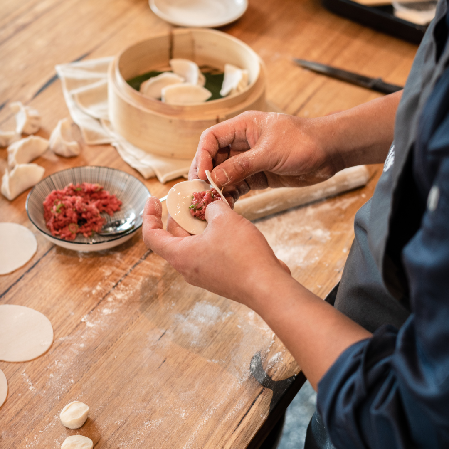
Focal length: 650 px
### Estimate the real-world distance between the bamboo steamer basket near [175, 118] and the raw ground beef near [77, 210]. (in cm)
~19.2cm

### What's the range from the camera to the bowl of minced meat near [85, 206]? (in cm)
~82.8cm

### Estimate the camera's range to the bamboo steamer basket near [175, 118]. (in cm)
~90.6cm

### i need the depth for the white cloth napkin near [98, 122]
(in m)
~0.999m

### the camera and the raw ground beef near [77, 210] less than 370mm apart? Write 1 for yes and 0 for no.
0

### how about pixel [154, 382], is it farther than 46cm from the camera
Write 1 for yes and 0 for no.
1

